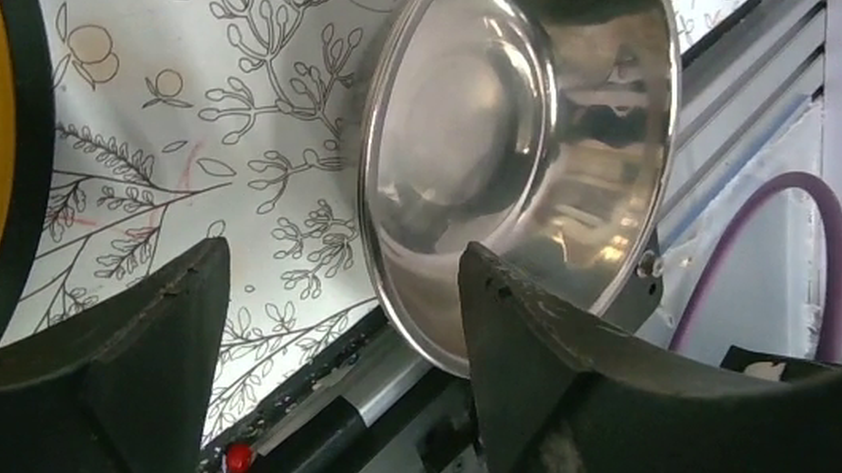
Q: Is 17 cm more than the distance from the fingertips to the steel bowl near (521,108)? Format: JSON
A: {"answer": true}
